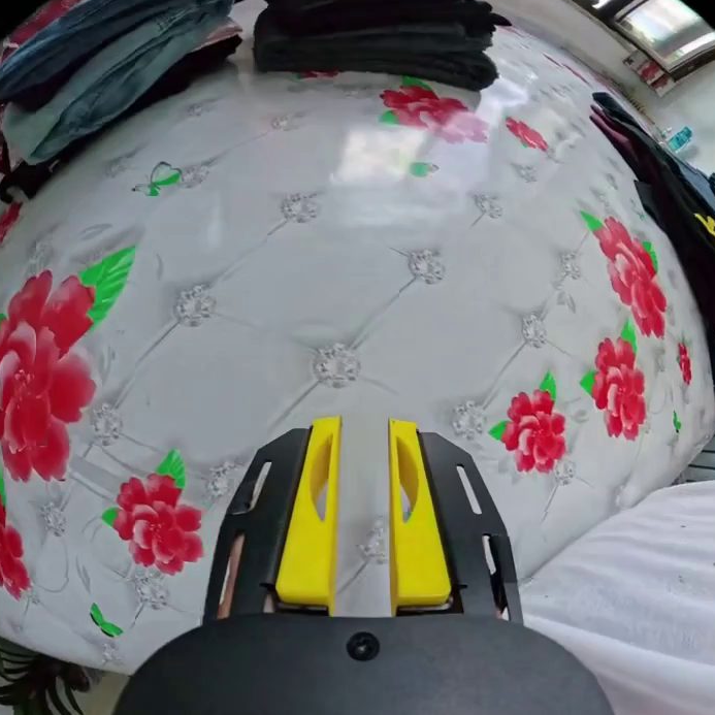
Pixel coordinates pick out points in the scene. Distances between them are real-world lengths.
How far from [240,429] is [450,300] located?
0.245 metres

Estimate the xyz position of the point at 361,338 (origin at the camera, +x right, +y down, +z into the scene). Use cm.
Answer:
(0.4, -1.8, 27.7)

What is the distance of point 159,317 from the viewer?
25.0 cm

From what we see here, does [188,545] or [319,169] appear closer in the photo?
[188,545]

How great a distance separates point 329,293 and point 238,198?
0.159m

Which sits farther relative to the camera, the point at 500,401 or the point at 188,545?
the point at 500,401

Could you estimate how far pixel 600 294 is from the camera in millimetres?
358

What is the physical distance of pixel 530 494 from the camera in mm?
267

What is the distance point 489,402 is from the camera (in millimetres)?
284

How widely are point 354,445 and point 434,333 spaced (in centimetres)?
13.7

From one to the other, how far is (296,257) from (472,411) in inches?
9.24

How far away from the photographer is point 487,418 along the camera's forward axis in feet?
0.918

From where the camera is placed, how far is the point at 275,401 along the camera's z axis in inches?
9.90

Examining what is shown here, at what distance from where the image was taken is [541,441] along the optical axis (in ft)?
0.935

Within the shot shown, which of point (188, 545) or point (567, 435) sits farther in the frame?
point (567, 435)

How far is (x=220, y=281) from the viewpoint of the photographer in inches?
10.56

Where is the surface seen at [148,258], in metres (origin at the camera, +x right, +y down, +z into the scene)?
(-0.220, -0.116, 0.261)

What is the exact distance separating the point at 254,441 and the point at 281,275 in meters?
0.158

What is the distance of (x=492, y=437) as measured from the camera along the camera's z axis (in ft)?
0.905

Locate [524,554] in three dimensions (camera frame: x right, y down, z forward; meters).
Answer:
(0.196, 0.217, 0.246)

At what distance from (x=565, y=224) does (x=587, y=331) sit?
0.182 meters
